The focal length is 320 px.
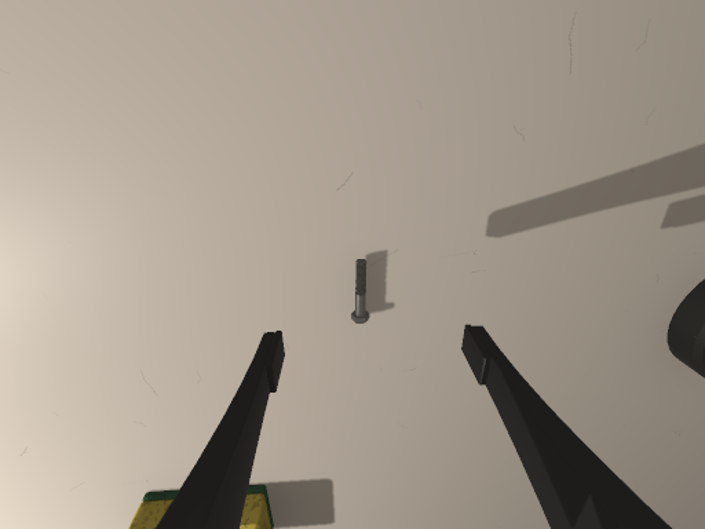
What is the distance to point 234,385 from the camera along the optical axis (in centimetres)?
21.1

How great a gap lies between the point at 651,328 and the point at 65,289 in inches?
14.02

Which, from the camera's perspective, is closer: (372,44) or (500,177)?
(372,44)

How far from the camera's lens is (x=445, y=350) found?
21.0 cm

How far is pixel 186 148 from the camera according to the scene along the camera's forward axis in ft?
0.49

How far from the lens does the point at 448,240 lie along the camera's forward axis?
0.18 m

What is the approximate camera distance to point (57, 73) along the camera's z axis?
13.4 centimetres

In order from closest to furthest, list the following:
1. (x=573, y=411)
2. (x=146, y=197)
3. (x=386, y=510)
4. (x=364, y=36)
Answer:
1. (x=364, y=36)
2. (x=146, y=197)
3. (x=573, y=411)
4. (x=386, y=510)

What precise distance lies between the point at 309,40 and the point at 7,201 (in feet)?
0.53

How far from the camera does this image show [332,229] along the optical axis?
17.0 centimetres

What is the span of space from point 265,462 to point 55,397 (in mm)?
145

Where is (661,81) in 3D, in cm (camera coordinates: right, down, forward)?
(14.3, -8.4, 14.9)

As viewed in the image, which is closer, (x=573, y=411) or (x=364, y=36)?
(x=364, y=36)

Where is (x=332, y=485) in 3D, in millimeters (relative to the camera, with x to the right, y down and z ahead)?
(-16, 180, 263)

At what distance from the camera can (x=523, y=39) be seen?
0.455 ft

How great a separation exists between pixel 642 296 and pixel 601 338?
0.04m

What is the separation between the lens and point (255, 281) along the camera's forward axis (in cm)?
18.0

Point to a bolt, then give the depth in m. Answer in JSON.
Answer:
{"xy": [360, 294], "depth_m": 0.179}
